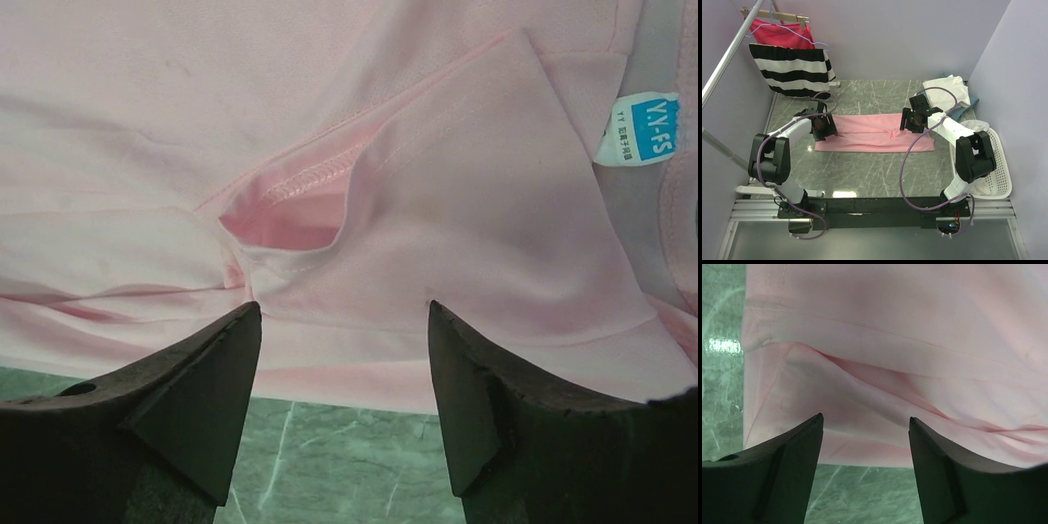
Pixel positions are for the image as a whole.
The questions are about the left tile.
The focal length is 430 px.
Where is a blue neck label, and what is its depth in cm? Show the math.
Pixel: (644, 129)
Edges: (637, 93), (637, 166)
Apparent span = 166 - 93 = 73 px
Actual span: about 2.7 cm
Distance = focal length * actual span / apparent span = 430 * 2.7 / 73 = 15.9 cm
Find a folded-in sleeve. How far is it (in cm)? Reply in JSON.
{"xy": [458, 218], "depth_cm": 18.9}
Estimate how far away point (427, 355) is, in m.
0.22
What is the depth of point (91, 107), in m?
0.21
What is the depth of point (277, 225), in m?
0.21
